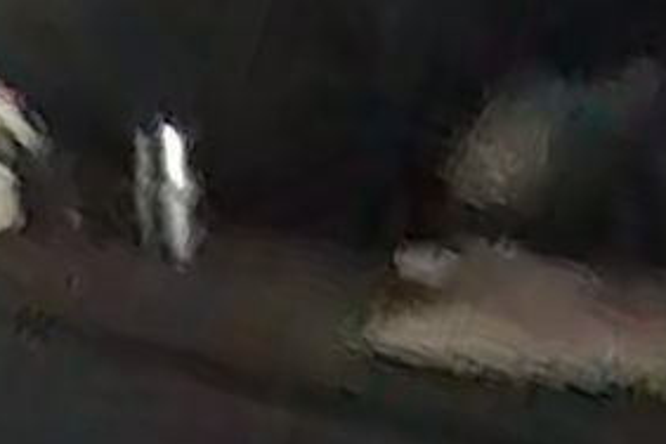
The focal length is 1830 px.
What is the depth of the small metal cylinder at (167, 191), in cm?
52.9
